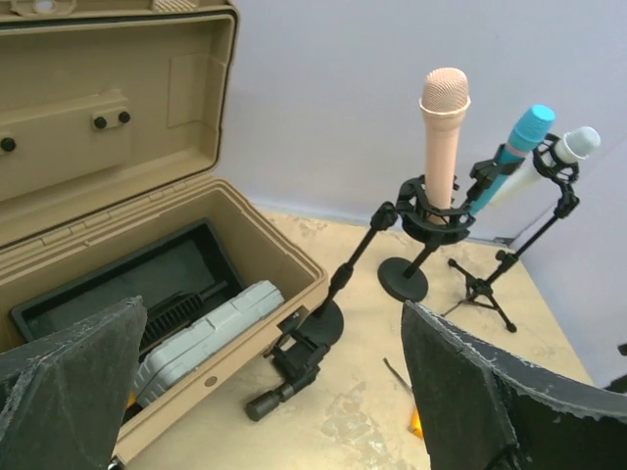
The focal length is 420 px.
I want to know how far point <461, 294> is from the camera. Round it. Looks like 36 in.
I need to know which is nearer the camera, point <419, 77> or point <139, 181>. That's point <139, 181>.
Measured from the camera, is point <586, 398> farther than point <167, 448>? no
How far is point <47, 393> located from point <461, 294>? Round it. About 36 in, straight-line.
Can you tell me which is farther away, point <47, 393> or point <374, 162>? Probably point <374, 162>.
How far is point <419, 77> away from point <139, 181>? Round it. Straight line: 19 in.
